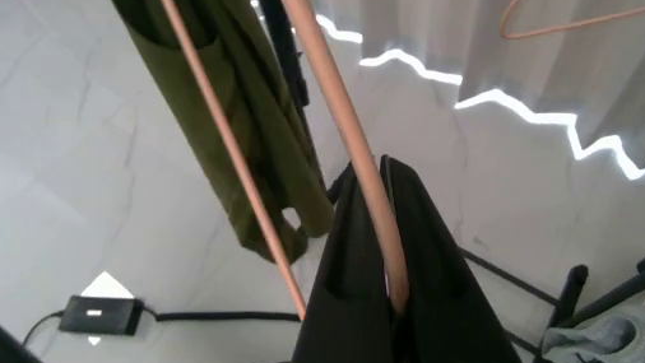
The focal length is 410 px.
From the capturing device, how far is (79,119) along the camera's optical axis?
5.524 feet

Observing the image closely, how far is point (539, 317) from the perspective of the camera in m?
1.041

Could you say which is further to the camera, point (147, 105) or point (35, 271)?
point (147, 105)

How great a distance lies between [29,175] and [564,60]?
1873 mm

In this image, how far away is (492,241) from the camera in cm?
117.0

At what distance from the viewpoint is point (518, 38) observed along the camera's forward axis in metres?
1.232

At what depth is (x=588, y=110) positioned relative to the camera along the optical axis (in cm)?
121.6

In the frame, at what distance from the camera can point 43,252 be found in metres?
1.370

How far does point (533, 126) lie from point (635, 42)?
40.7cm

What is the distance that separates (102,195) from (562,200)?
1524mm

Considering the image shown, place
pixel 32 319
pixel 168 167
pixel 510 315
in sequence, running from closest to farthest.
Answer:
1. pixel 510 315
2. pixel 32 319
3. pixel 168 167

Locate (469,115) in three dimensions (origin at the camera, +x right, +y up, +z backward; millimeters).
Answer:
(522, 234, -1415)

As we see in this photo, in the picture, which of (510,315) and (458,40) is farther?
(458,40)

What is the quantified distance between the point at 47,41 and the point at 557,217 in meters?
2.286

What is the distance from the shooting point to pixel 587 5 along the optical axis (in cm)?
102.4

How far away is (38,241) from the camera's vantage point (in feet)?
4.584

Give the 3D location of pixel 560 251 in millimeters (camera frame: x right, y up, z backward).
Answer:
(680, -200, -1124)

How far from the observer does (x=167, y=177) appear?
147.1 cm

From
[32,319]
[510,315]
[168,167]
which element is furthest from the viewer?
[168,167]

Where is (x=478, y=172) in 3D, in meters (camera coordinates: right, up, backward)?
(0.507, 0.029, -1.295)

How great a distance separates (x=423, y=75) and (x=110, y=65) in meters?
1.351

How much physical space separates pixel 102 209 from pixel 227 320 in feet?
2.041

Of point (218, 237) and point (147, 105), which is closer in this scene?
point (218, 237)
